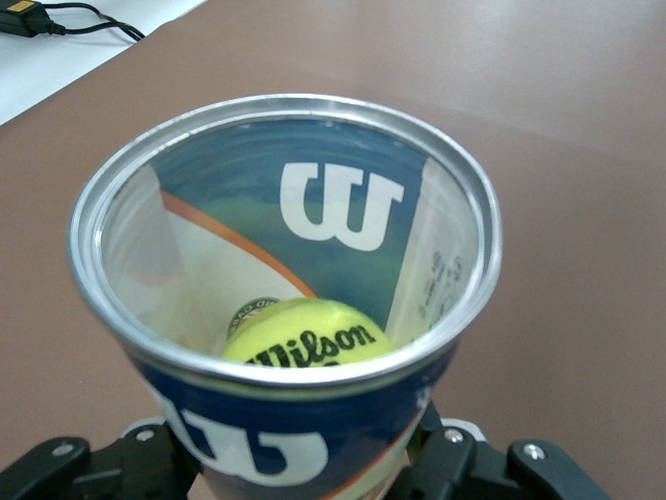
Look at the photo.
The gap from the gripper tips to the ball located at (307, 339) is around 4 cm.
